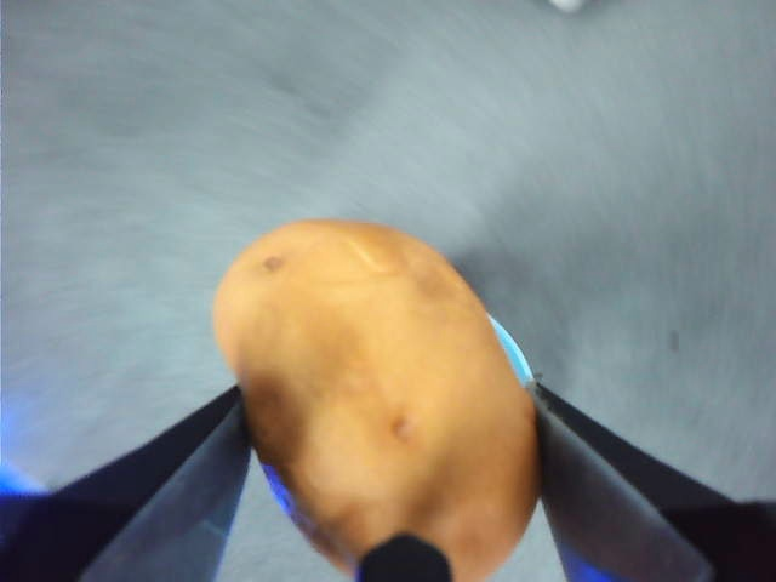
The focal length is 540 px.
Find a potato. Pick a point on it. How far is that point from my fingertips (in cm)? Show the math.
Where the fingertips would meet: at (397, 394), depth: about 13.4 cm
Potato: at (392, 415), depth: about 9.0 cm
Forward = object depth - fingertip depth = 9.0 - 13.4 = -4.4 cm
Right of the fingertips: about -0.1 cm
Down from the fingertips: about -0.5 cm
Straight-line distance = sqrt(forward^2 + right^2 + down^2) = sqrt((-4.4)^2 + (-0.1)^2 + (-0.5)^2) = 4.4 cm
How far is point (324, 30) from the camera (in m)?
0.33
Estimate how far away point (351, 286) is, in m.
0.10
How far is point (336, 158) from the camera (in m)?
0.32
